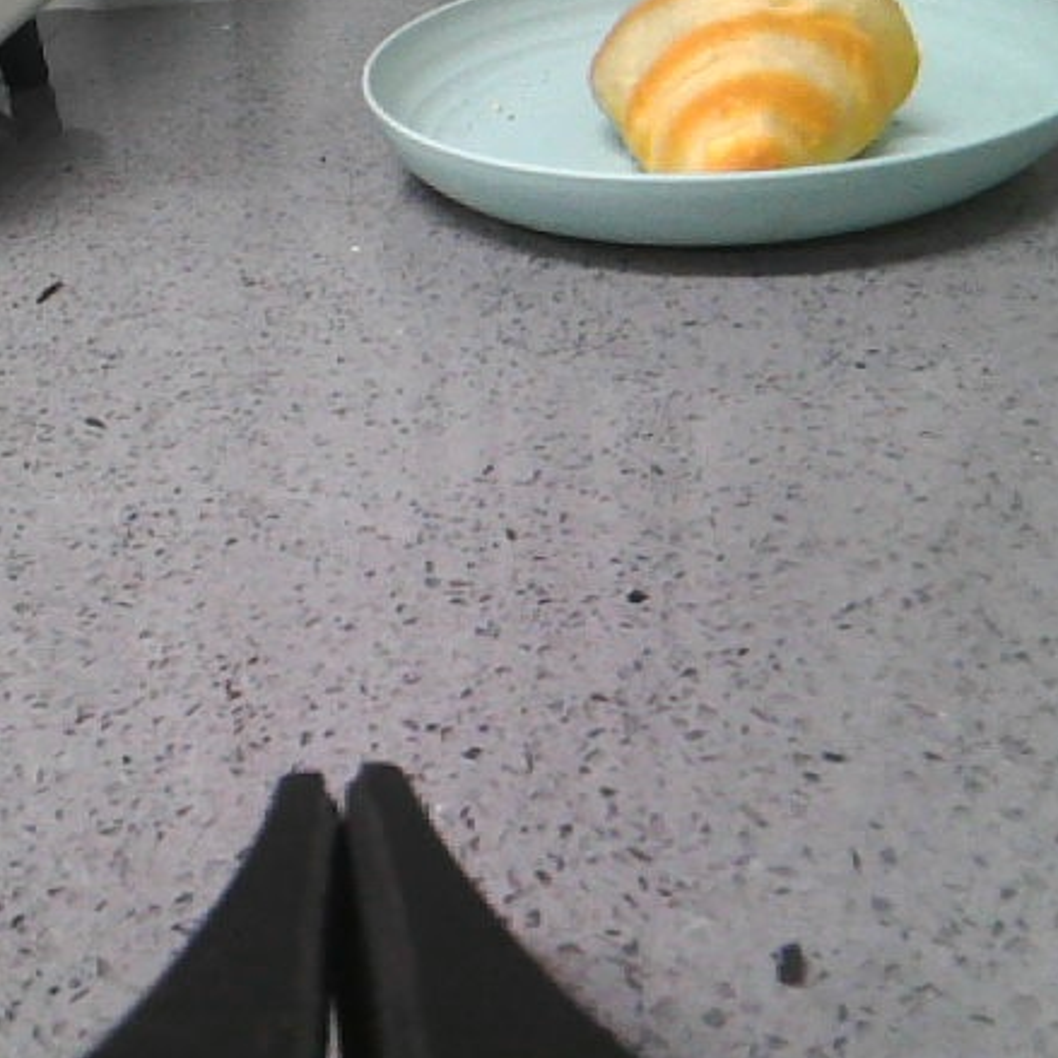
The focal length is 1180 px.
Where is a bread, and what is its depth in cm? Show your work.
Position in the image: (716, 78)
Endpoints: (591, 77), (914, 77)
Size in the image = 914 - 591 = 323 px
True size: about 8.4 cm
Distance from the camera = focal length * true size / size in the image = 1180 * 8.4 / 323 = 30.7 cm
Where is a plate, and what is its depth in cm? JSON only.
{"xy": [475, 85], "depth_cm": 39.9}
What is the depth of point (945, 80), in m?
0.355
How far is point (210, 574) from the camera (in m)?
0.218
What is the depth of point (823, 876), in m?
0.155
